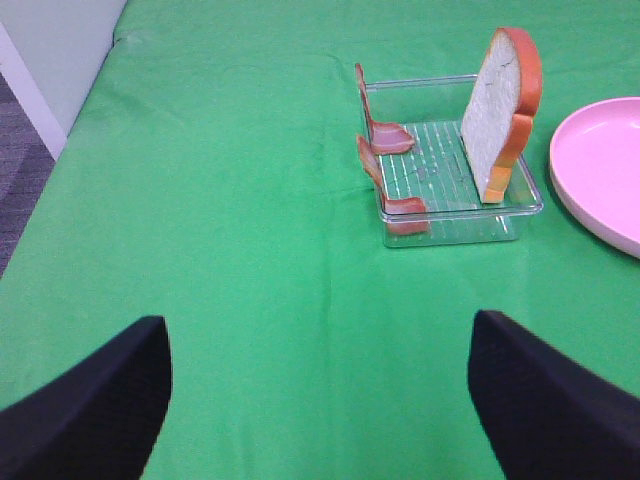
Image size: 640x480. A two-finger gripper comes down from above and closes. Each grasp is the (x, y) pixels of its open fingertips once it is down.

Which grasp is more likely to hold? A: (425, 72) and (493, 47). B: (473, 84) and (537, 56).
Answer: B

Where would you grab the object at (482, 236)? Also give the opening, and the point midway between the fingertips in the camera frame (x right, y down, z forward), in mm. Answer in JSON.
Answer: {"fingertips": [[347, 174], [389, 173]], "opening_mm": 36, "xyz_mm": [43, -37, 419]}

